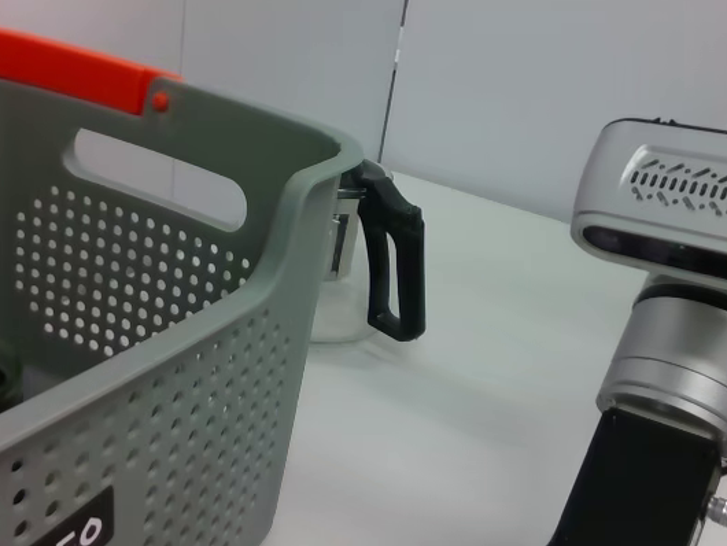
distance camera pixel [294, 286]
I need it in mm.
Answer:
321 millimetres
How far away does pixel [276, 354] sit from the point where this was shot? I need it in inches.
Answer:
12.8 inches
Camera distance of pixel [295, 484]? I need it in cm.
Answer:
44.3 centimetres
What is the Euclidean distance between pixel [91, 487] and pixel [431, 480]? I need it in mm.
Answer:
257 millimetres
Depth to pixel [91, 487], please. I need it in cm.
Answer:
24.1 centimetres
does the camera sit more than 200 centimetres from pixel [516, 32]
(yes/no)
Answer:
No
